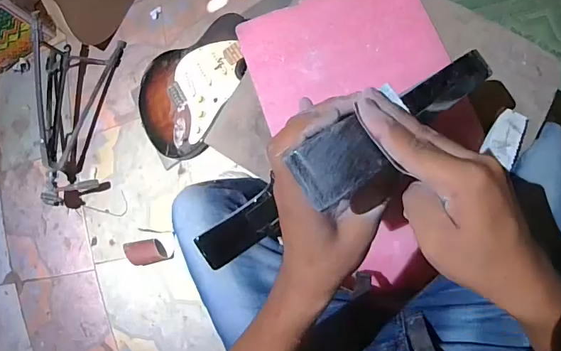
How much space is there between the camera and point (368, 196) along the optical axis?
0.297 m

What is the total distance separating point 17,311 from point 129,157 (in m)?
0.734

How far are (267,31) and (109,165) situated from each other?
75.9cm

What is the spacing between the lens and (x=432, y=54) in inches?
27.31

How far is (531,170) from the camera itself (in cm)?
57.0

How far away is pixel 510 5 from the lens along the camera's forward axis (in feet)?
3.450

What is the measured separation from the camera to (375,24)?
0.714 metres

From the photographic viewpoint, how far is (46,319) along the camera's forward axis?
1260 mm

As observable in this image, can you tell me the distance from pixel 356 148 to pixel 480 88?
522 millimetres

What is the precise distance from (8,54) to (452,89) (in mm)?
1517

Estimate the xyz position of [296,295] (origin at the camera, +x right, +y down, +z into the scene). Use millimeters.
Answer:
(10, 91, 322)

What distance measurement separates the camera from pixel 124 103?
4.158 ft

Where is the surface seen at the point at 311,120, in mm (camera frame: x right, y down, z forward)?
(19, -34, 266)

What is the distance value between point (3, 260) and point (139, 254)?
2.018 feet

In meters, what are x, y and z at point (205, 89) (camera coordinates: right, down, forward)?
(-0.207, -0.230, 1.161)

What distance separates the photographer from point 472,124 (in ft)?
2.147

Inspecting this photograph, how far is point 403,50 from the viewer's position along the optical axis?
2.292 feet
